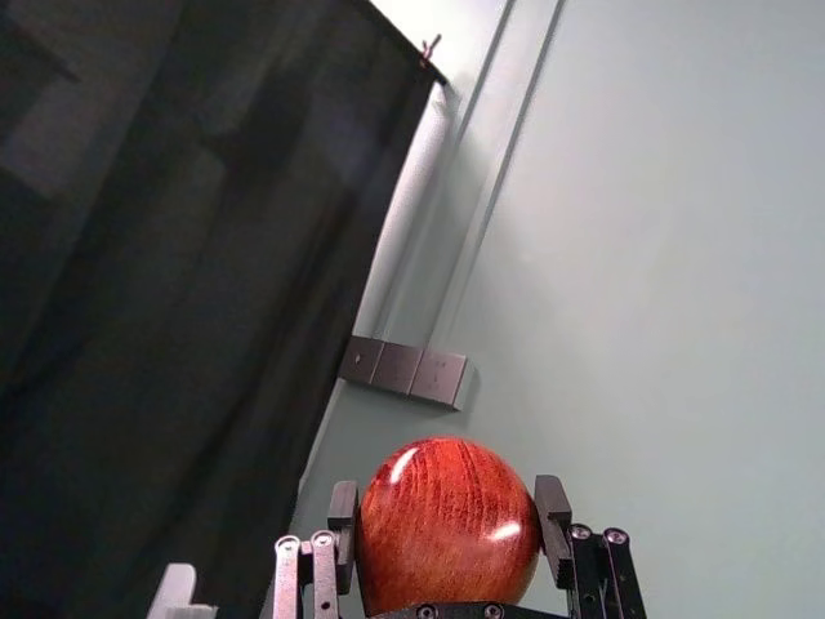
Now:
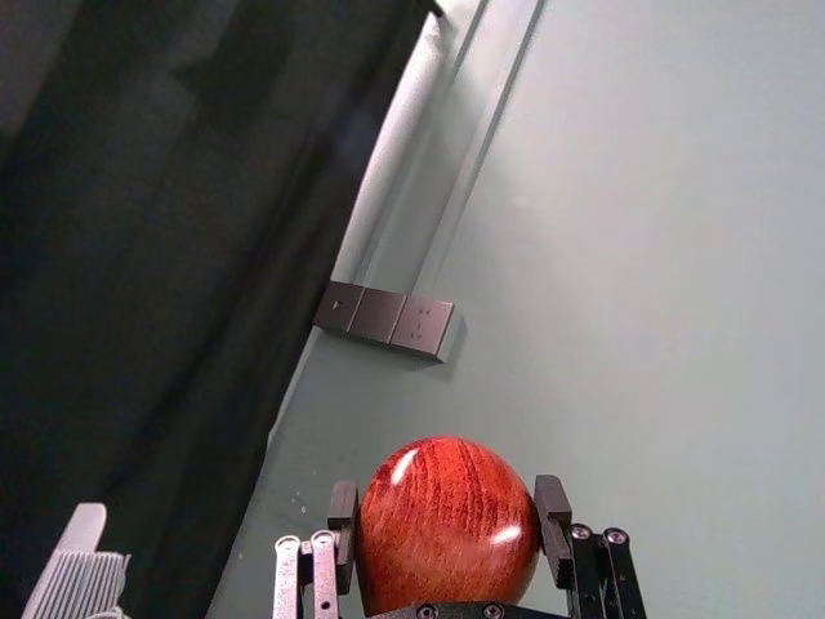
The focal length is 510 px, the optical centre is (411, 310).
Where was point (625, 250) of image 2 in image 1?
[623, 304]
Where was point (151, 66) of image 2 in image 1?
[191, 157]
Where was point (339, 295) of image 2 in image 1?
[361, 349]
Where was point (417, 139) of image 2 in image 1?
[427, 201]
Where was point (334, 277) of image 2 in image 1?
[355, 332]
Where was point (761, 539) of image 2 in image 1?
[759, 576]
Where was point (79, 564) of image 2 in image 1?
[179, 614]
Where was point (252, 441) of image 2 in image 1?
[284, 489]
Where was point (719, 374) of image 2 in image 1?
[714, 420]
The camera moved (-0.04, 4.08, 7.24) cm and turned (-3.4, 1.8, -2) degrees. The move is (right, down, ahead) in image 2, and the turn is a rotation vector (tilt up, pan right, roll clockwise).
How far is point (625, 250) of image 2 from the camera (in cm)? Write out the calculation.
Same point in image 1: (623, 304)
Lens distortion: small
Without the rotation = (623, 304) rotated by (3.4, -1.8, 2) degrees = (605, 281)
Disparity in y = 281 - 250 = 31 px
Pixels from centre = 281 - 310 = -29 px
Depth = (focal length * move down - pixels from centre * move ahead) / disparity = (510 * 4.08 - (-29) * 7.24) / 31 = (2080.8 - (-209.96)) / 31 = 2290.76 / 31 = 73.9 cm
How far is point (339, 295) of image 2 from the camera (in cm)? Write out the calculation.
Same point in image 1: (361, 349)
Lens distortion: small
Without the rotation = (361, 349) rotated by (3.4, -1.8, 2) degrees = (344, 317)
Disparity in y = 317 - 295 = 22 px
Pixels from centre = 317 - 310 = 7 px
Depth = (focal length * move down - pixels from centre * move ahead) / disparity = (510 * 4.08 - 7 * 7.24) / 22 = (2080.8 - 50.68) / 22 = 2030.12 / 22 = 92.3 cm
